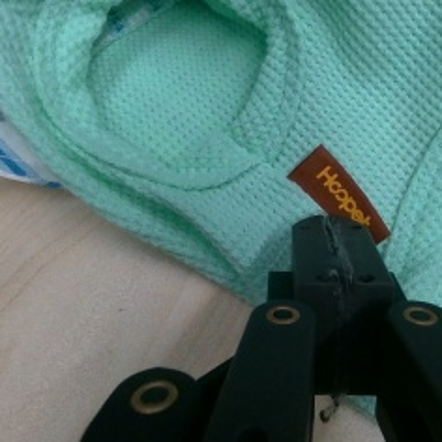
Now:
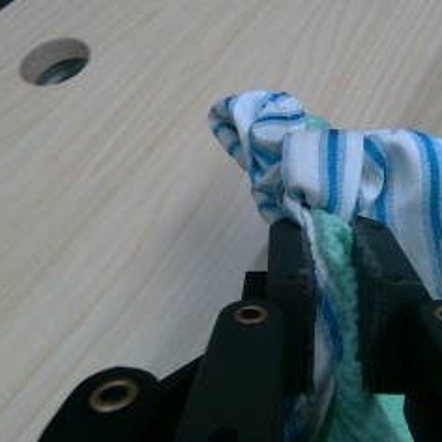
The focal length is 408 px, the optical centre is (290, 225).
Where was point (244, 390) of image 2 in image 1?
on the gripper
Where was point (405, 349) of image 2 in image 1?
on the gripper
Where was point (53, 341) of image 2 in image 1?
out of view
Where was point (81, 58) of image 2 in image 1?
out of view
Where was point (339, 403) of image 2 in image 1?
moved
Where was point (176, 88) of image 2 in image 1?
out of view
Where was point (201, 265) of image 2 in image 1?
out of view
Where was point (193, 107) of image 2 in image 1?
out of view
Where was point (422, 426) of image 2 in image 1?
on the gripper
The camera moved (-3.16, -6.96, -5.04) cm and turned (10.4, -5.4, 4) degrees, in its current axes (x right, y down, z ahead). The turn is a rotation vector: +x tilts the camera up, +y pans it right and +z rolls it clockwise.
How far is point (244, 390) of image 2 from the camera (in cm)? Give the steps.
Match in image 1: it moves with the camera, so can't triangulate
Depth ≈ 5.3 cm
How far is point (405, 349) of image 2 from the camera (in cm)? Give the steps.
Match in image 1: it moves with the camera, so can't triangulate
Depth ≈ 7.7 cm
